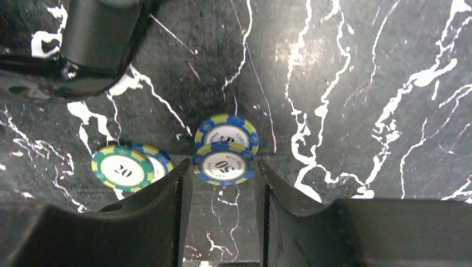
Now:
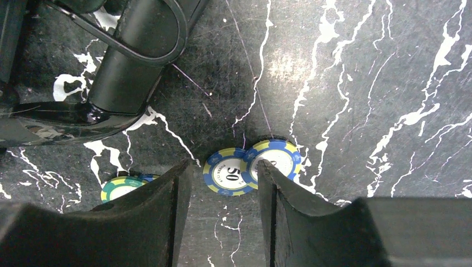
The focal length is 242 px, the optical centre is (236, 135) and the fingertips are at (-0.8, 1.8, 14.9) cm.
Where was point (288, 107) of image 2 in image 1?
[282, 65]
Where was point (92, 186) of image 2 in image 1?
[83, 157]
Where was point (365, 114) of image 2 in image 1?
[369, 74]
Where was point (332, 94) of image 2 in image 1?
[330, 50]
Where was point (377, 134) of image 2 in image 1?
[384, 97]
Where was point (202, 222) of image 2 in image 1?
[198, 197]
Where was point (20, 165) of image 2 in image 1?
[9, 134]
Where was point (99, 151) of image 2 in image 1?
[86, 118]
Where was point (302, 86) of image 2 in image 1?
[296, 40]
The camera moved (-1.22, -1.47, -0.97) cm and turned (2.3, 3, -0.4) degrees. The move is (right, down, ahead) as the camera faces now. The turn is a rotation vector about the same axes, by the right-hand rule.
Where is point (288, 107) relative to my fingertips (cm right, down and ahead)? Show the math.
Match in image 1: (282, 65)
Lens distortion: small
Corrected for the turn = (282, 65) rotated by (-2.3, -3, 0.4) degrees = (269, 76)
Shift in y = 76 - 107 = -31 px
Pixels from centre = 76 - 135 = -59 px
Depth = (focal length * move down - pixels from centre * move ahead) / shift = (242 * (-1.47) - (-59) * (-0.97)) / (-31) = (-355.74 - 57.23) / (-31) = -412.97 / (-31) = 13.3 cm
Right of the camera = (x - centre x) * depth / focal length = (288 - 236) * 13.3 / 242 = 2.9 cm
Down from the camera = (y - centre y) * depth / focal length = (107 - 135) * 13.3 / 242 = -1.5 cm
Offset = (right, down, depth) - fingertips = (2.9, -1.5, 13.3) - (-0.8, 1.8, 14.9) = (3.7, -3.3, -1.6) cm
Would the fingertips close on that exact spot? no
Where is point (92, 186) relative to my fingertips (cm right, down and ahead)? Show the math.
Match in image 1: (83, 157)
Lens distortion: small
Corrected for the turn = (83, 157) rotated by (-2.3, -3, 0.4) degrees = (64, 167)
Shift in x = 64 - 92 = -28 px
Pixels from centre = 64 - 236 = -172 px
Depth = (focal length * move right - pixels from centre * move ahead) / shift = (242 * (-1.22) - (-172) * (-0.97)) / (-28) = (-295.24 - 166.84) / (-28) = -462.08 / (-28) = 16.5 cm
Right of the camera = (x - centre x) * depth / focal length = (92 - 236) * 16.5 / 242 = -9.8 cm
Down from the camera = (y - centre y) * depth / focal length = (186 - 135) * 16.5 / 242 = 3.5 cm
Offset = (right, down, depth) - fingertips = (-9.8, 3.5, 16.5) - (-0.8, 1.8, 14.9) = (-9.0, 1.7, 1.6) cm
Would the fingertips close on that exact spot? no
